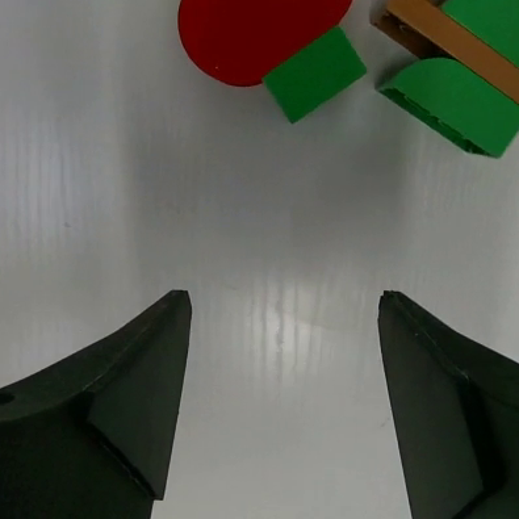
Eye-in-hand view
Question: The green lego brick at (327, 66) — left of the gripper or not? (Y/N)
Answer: N.

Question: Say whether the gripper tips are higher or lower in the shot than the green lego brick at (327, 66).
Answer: Lower.

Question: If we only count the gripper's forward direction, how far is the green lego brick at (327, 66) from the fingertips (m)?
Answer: 0.08

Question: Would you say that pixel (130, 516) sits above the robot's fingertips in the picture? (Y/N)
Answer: N.

